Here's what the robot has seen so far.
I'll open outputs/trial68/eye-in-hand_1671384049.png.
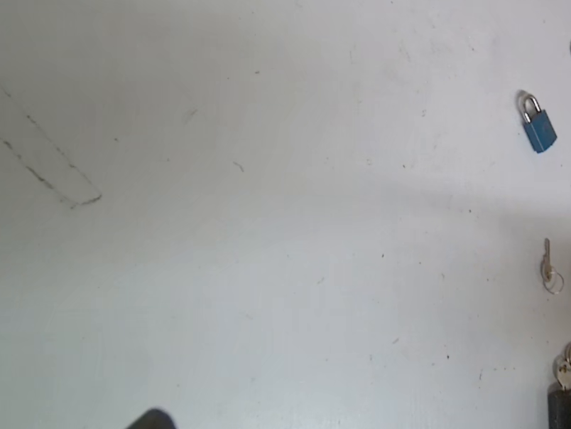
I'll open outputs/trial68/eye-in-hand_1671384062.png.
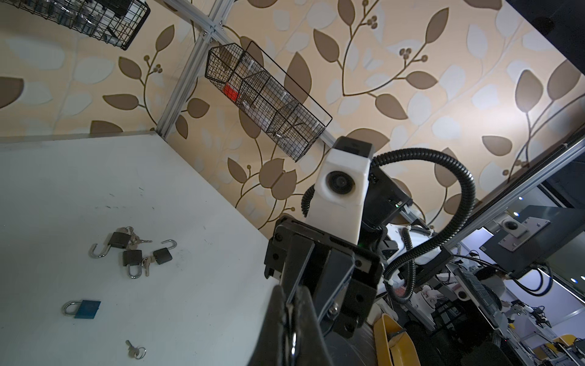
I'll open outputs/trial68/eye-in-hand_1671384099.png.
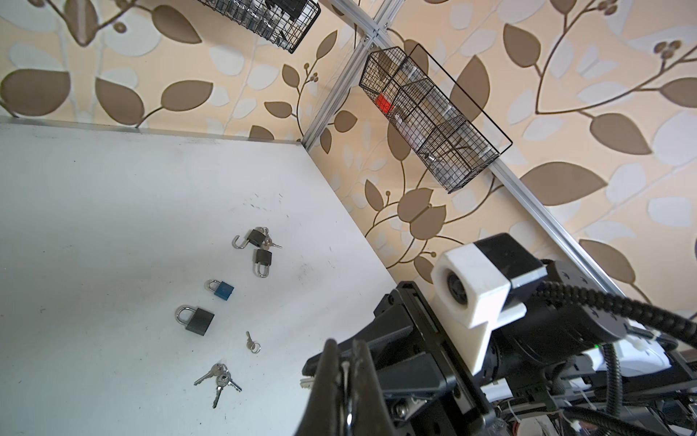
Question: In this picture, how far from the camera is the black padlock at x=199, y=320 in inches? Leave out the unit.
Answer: 15.0

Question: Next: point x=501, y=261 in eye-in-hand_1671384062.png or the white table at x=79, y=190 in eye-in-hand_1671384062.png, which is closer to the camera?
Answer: white table at x=79, y=190 in eye-in-hand_1671384062.png

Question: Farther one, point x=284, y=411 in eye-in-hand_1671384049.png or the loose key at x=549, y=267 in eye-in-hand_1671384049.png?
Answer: loose key at x=549, y=267 in eye-in-hand_1671384049.png

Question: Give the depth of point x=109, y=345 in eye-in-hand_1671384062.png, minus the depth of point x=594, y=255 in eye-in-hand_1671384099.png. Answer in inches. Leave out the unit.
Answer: -8.3

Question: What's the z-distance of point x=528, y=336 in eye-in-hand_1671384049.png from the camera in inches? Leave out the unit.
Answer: 12.3

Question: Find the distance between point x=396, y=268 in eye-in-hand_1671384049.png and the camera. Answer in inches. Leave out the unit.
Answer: 10.8

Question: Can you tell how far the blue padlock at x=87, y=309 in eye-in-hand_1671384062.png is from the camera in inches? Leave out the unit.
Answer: 13.0

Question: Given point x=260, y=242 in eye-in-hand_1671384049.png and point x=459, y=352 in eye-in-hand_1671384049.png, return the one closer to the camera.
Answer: point x=260, y=242 in eye-in-hand_1671384049.png

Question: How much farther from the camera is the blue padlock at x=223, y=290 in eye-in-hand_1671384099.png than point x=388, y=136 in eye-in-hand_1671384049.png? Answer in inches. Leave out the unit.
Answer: 5.9

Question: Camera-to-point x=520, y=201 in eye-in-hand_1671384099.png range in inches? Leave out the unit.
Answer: 22.7

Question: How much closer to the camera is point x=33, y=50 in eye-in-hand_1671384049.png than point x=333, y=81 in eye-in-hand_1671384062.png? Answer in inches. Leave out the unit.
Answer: 17.1

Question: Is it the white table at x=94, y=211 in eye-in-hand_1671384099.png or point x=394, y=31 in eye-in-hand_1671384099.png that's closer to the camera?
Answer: white table at x=94, y=211 in eye-in-hand_1671384099.png

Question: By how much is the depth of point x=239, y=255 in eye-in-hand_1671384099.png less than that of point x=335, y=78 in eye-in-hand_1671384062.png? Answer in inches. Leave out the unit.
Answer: 6.1

